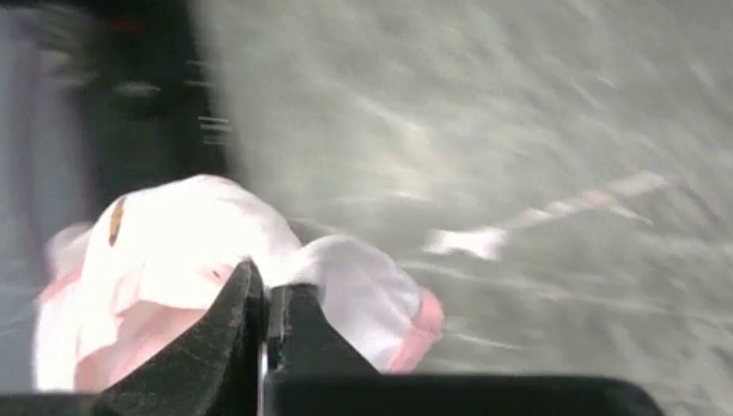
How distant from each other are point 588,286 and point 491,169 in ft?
0.226

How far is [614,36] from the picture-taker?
305mm

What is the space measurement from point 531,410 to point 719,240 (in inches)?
11.17

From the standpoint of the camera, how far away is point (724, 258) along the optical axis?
0.283 metres

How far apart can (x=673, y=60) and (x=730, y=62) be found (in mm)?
21

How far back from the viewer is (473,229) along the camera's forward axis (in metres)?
0.330

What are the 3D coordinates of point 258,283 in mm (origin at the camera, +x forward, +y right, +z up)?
(139, -23, -16)

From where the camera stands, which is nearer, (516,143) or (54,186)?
(516,143)

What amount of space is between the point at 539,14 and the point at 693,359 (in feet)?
0.543

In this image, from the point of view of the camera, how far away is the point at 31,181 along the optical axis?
0.480 meters

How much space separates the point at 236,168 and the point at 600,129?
204 mm

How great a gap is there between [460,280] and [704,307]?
10.3 cm

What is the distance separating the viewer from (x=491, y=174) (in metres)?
0.327

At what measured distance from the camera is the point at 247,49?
0.396 metres

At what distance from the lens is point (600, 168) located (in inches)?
12.03

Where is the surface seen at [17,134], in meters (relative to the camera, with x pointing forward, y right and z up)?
(0.490, -0.271, 0.057)

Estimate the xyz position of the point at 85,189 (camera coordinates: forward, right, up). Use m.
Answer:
(0.452, -0.199, 0.013)

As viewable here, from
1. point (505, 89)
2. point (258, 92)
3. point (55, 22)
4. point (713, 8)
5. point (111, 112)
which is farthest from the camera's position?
point (55, 22)

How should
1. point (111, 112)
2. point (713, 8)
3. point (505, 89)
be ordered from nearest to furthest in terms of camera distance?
point (713, 8) < point (505, 89) < point (111, 112)

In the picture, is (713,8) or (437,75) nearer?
(713,8)

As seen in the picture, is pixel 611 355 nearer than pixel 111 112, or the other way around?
pixel 611 355

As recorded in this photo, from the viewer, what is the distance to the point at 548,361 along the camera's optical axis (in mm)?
313

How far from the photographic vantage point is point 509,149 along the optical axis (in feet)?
1.061
